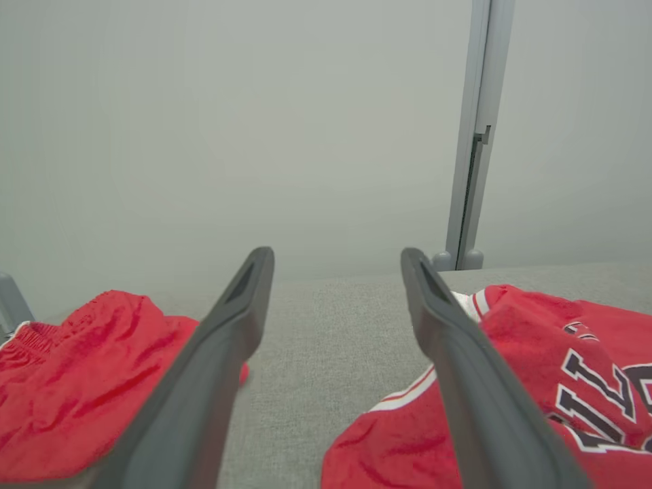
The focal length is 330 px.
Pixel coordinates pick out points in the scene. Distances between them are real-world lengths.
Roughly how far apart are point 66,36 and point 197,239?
1.325 feet

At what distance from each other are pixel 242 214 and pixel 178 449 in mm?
646

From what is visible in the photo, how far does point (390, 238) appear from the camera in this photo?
2.291 feet

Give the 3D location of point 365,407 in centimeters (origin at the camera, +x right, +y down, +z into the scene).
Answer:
(2.9, 11.8, 24.3)

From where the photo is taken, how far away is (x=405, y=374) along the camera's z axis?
26.5 cm

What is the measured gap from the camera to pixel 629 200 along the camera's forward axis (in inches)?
25.70

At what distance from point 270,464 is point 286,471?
0.037 feet

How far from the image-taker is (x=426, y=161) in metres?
0.62

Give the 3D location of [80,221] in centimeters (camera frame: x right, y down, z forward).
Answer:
(-49.2, -4.7, 68.9)

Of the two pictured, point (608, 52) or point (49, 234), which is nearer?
point (608, 52)

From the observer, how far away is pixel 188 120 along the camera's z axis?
1.966 ft

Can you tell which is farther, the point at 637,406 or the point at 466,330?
the point at 637,406

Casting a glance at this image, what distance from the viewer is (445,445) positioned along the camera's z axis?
0.19 m

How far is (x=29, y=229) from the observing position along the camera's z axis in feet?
2.29

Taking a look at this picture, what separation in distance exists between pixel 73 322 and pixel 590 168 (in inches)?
33.58

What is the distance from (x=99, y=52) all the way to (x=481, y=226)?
0.77 metres

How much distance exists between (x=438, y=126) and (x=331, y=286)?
38.0 centimetres

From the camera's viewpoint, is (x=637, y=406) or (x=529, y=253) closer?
(x=637, y=406)

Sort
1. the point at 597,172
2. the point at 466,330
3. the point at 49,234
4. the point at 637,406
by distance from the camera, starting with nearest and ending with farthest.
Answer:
the point at 466,330 < the point at 637,406 < the point at 597,172 < the point at 49,234

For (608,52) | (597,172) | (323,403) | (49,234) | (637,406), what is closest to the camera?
(637,406)

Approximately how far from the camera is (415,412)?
7.63 inches

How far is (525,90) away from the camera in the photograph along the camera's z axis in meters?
0.56

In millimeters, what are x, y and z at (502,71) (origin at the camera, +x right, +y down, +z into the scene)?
(310, -304, 551)
